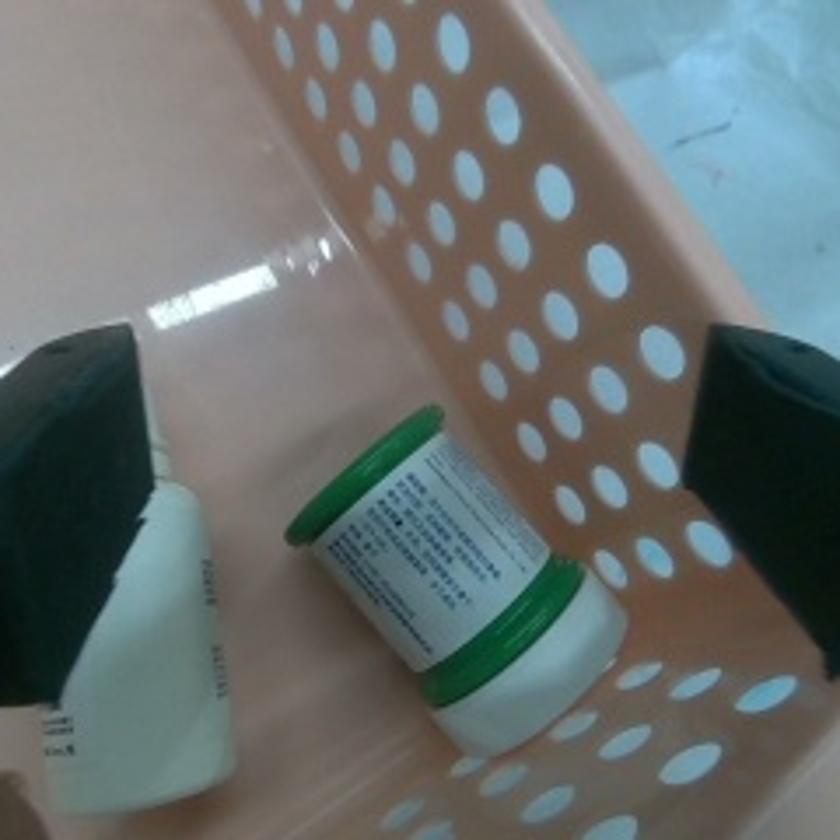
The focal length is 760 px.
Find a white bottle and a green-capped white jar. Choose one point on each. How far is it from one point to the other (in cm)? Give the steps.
White bottle: at (148, 687), depth ≈ 12.3 cm
Green-capped white jar: at (463, 582), depth ≈ 12.9 cm
Offset in the image plane ≈ 5.4 cm
Depth offset = 12.9 - 12.3 = 0.6 cm
Distance = √(offset in the image plane² + depth offset²) = √(5.4² + 0.6²) = 5.4 cm
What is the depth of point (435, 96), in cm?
13.3
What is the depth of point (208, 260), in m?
0.176
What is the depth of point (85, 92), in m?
0.182
